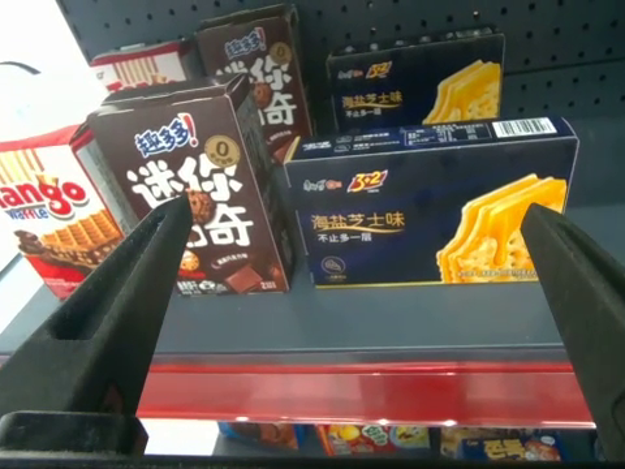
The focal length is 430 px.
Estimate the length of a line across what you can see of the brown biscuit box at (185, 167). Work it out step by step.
Physical size ~ 14.4 cm
Edge pixels: (167, 85), (213, 293)
Size in pixels = sqrt((213 - 167)**2 + (293 - 85)**2) = 213 px
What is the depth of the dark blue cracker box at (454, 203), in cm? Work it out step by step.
Physical size ~ 15.6 cm
Edge pixels: (296, 214), (565, 197)
Size in pixels = sqrt((565 - 296)**2 + (214 - 197)**2) = 270 px
Depth = focal length * physical size / size in pixels = 430 * 15.6 / 270 = 24.8 cm
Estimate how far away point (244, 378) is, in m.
0.27
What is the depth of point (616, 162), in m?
0.37
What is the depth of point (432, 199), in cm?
25.2
